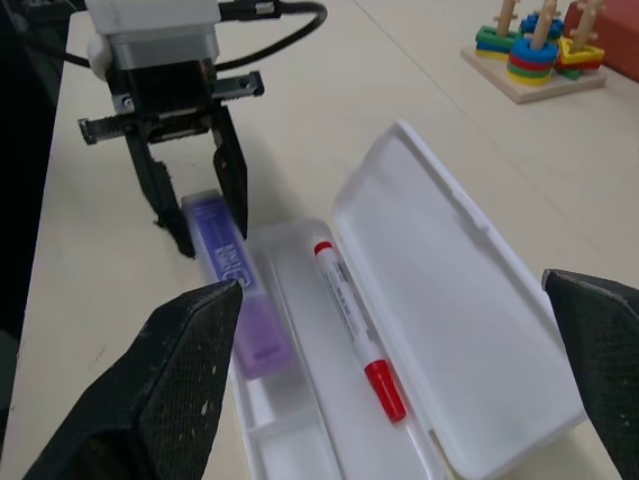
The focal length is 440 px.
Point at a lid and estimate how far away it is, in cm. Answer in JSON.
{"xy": [463, 318], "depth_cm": 22.5}
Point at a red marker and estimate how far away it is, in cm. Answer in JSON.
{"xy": [367, 350], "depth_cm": 25.9}
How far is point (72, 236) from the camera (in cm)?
31.9
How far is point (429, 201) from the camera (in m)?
0.251
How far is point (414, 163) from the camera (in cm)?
26.4
